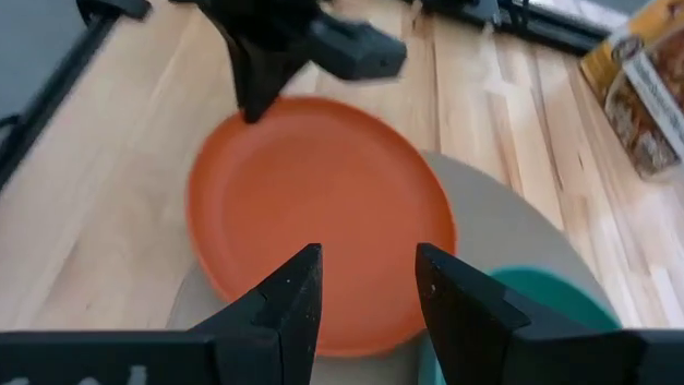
Question: Looking at this photo, what's the depth of pixel x=135, y=43? Tell me briefly.
Answer: It's roughly 32.6 cm from the lens.

Question: If you measured from the camera, would pixel x=584, y=51 or pixel x=287, y=98 be closer? Tell me briefly.
Answer: That's pixel x=287, y=98.

Question: Please compare pixel x=11, y=228 and pixel x=528, y=372 and say which is nearer to the camera. Tell me briefly.
Answer: Going with pixel x=528, y=372.

Question: Let me know the depth of pixel x=456, y=92. Tell me briefly.
Answer: I'd estimate 41.5 cm.

Question: Report the point-to-point distance between pixel x=456, y=92 and pixel x=584, y=51. Tell me briefly.
Answer: About 26.6 cm.

Question: Please report the distance between the lens and pixel x=493, y=34. Tell me briefly.
Answer: Roughly 50.1 cm from the viewpoint.

